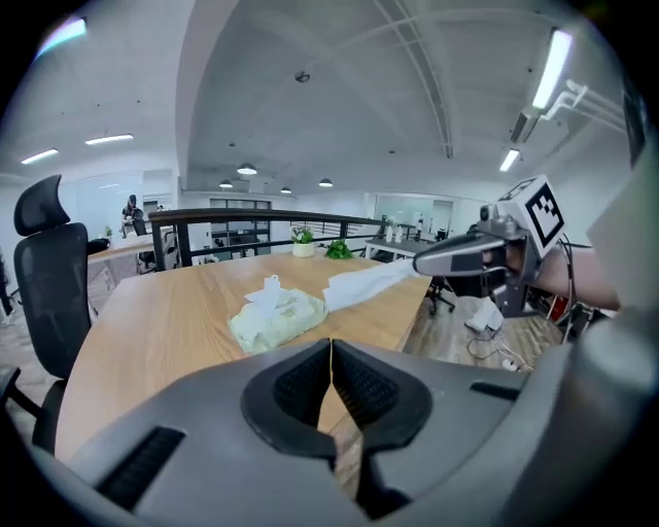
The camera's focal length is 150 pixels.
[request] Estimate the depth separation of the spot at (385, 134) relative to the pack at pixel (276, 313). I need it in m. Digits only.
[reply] 3.12
